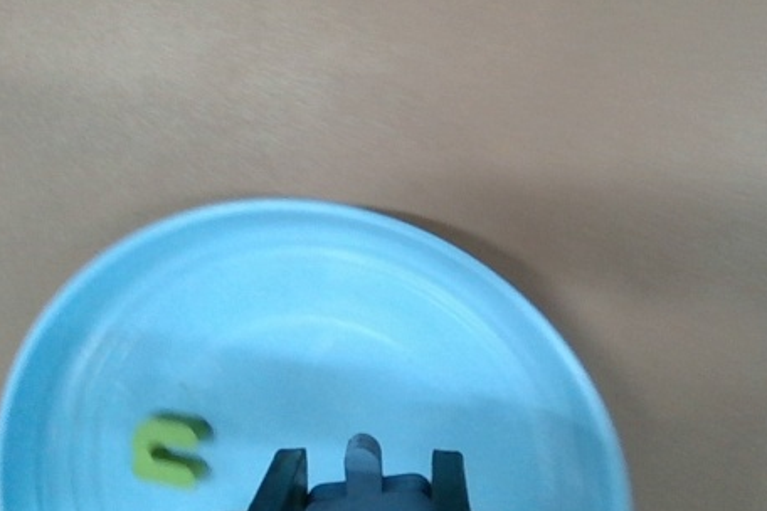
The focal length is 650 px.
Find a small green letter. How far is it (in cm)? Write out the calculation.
Position in the image: (172, 446)
Opposite edges: (169, 486), (172, 414)
Size in pixels = sqrt((172 - 169)**2 + (486 - 414)**2) = 72 px
Physical size ~ 2.4 cm
Distance from the camera = focal length * physical size / size in pixels = 650 * 2.4 / 72 = 21.7 cm
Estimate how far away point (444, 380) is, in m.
0.21
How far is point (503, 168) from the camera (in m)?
0.20
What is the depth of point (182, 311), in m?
0.21
